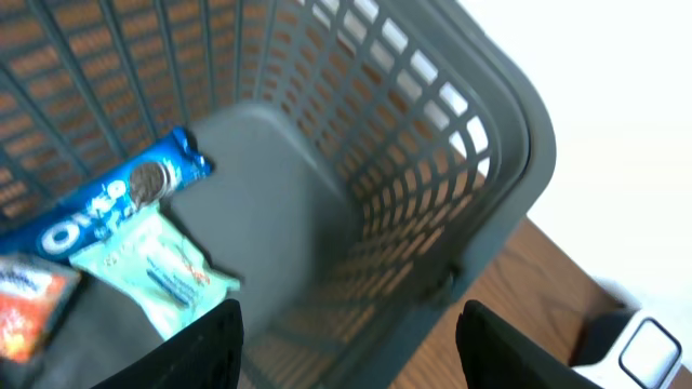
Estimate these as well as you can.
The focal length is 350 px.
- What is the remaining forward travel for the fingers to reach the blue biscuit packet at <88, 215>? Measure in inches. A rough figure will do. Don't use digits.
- Eight inches
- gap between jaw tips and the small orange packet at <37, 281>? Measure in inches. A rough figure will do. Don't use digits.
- Twelve inches
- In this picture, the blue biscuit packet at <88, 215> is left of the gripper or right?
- Left
